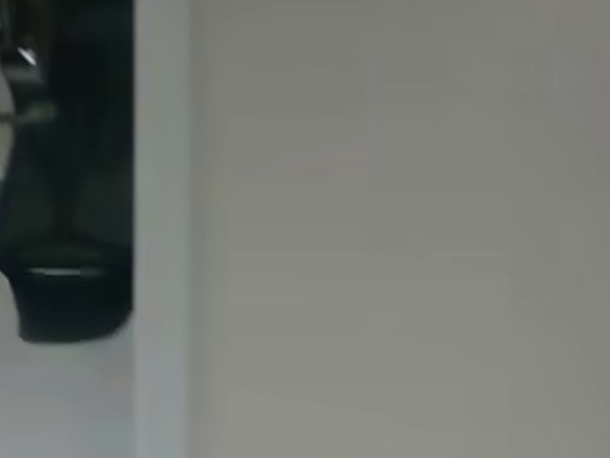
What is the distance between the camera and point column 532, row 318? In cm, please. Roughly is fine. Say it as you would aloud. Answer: one hundred fifty-one centimetres
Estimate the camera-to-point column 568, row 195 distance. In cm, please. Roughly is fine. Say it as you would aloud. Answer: one hundred forty-nine centimetres
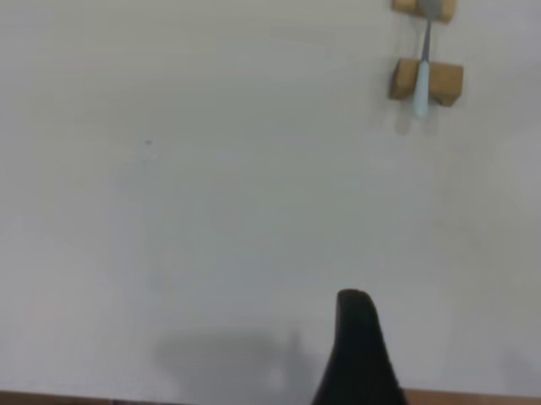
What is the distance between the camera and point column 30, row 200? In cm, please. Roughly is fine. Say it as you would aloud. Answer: forty-eight centimetres
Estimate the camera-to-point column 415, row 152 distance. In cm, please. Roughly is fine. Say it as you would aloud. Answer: fifty centimetres
